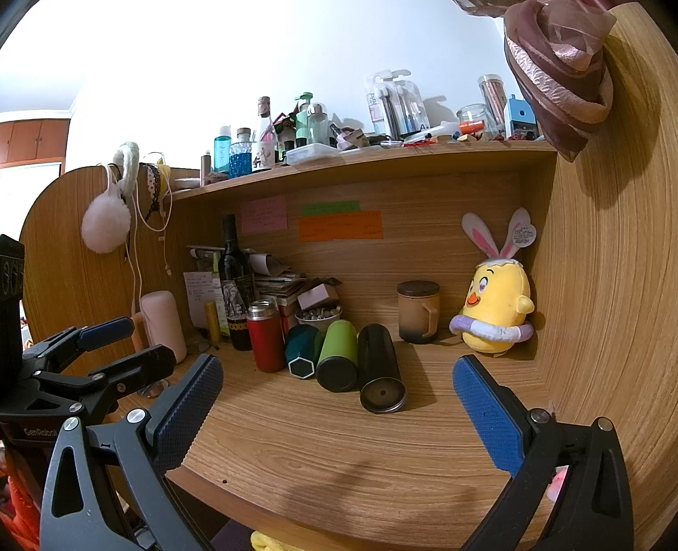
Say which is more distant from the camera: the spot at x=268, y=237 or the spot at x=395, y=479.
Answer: the spot at x=268, y=237
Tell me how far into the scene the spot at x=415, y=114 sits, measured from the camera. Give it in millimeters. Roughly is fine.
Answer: roughly 487 mm
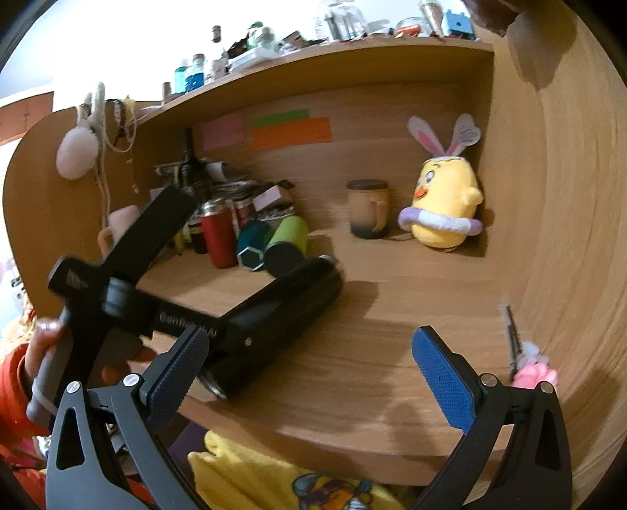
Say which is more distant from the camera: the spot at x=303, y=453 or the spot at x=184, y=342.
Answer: the spot at x=303, y=453
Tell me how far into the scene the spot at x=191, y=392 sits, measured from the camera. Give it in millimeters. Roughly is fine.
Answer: roughly 192 mm
